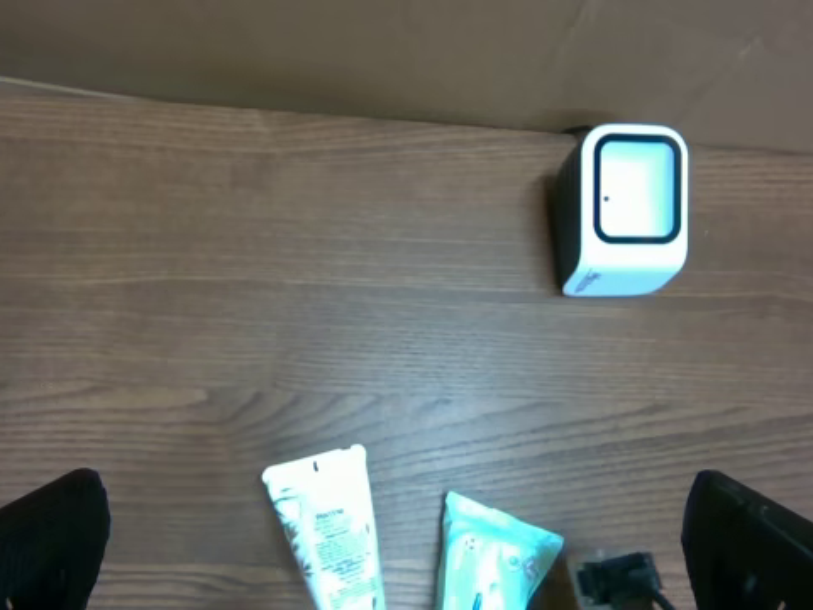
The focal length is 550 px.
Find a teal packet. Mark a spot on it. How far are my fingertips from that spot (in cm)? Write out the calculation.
Where the fingertips would meet: pixel (380, 501), depth ≈ 9.5 cm
Teal packet: pixel (498, 553), depth ≈ 38.6 cm
Forward = object depth − fingertip depth = 38.6 − 9.5 = 29.1 cm
Right of the fingertips ≈ 8.0 cm
Down from the fingertips ≈ 14.0 cm
Distance = √(forward² + right² + down²) = √(29.1² + 8.0² + 14.0²) = 33.3 cm
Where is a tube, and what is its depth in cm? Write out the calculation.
Pixel: (319, 485)
Opposite edges: (286, 538), (375, 526)
Span in the image = √((375 − 286)² + (538 − 526)²) = 90 px
Physical span ≈ 6.2 cm
Distance = focal length × physical span ÷ span in the image = 550 × 6.2 ÷ 90 = 37.9 cm
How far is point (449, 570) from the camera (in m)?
0.379
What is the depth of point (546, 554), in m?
0.393
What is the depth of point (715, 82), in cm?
45.8
